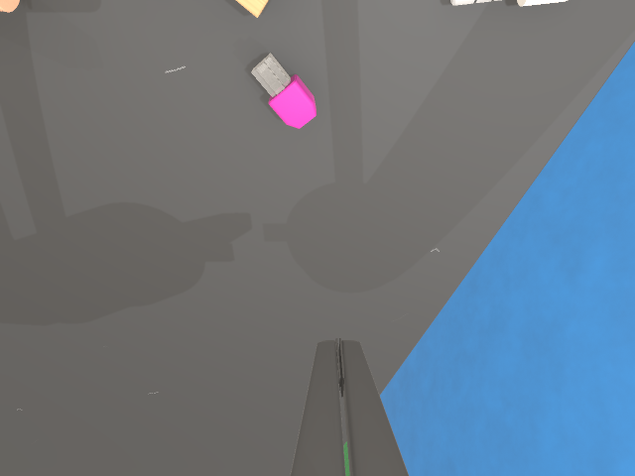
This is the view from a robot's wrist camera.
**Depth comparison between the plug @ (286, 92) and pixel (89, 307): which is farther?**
Pixel (89, 307)

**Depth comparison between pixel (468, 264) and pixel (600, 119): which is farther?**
Pixel (600, 119)

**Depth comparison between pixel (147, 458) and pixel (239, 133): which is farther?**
Pixel (147, 458)

